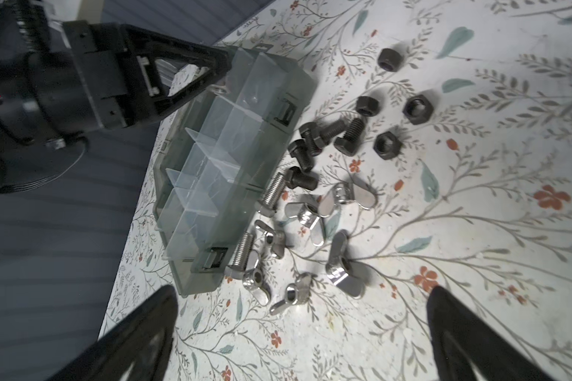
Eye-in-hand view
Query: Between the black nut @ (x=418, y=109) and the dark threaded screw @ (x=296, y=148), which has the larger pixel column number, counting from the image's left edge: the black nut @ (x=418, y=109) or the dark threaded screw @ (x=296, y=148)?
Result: The black nut.
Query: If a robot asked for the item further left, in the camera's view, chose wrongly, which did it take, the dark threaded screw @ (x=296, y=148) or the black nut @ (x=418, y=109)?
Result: The black nut.
